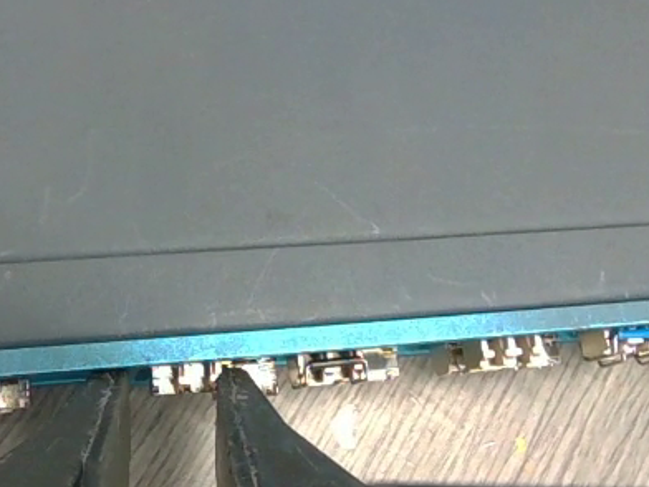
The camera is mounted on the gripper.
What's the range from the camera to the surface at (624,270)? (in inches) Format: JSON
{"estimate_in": 6.4}
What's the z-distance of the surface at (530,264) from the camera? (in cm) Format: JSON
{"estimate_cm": 15.6}
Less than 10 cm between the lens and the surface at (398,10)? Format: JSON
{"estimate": false}
